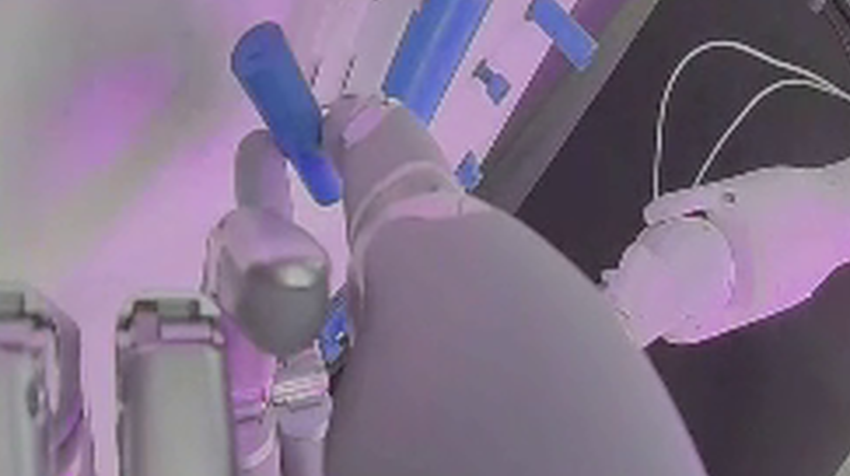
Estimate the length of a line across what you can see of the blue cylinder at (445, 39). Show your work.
Physical span ≈ 2.3 cm
Edges: (411, 22), (468, 50)
Span in the image = sqrt((468 - 411)^2 + (50 - 22)^2) = 64 px
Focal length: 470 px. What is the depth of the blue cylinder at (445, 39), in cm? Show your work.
Distance = focal length * physical span / span in the image = 470 * 2.3 / 64 = 16.9 cm
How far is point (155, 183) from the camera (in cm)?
14.1
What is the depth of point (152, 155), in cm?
13.3
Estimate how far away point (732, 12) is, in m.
0.520
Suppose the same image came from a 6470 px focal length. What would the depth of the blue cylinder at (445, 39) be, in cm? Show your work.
Distance = focal length * physical span / span in the image = 6470 * 2.3 / 64 = 232.5 cm
